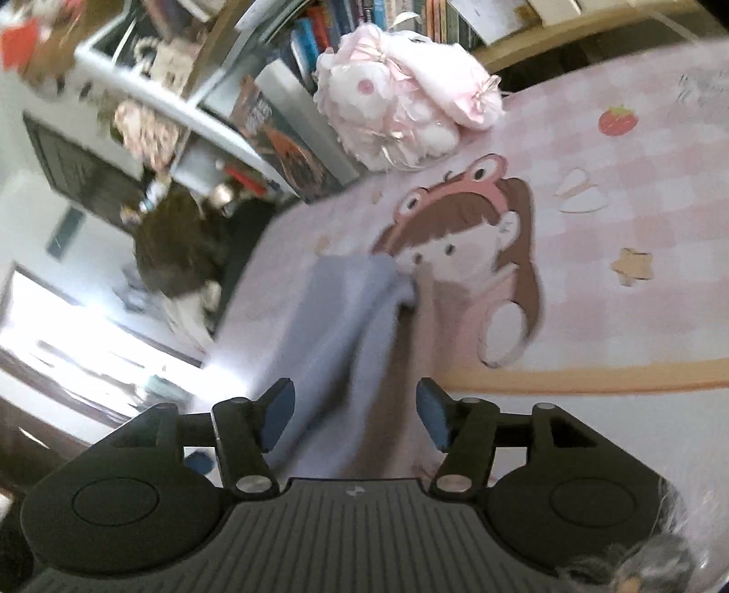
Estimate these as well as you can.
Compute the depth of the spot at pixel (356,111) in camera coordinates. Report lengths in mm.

342 millimeters.

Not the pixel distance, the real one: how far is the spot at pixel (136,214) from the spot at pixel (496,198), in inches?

88.9 inches.

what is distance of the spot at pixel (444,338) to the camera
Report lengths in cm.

24.2 centimeters.

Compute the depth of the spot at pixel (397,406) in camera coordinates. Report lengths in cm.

22.7 centimeters.

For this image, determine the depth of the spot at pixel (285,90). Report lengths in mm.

420 millimeters.

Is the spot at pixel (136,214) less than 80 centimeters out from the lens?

No.

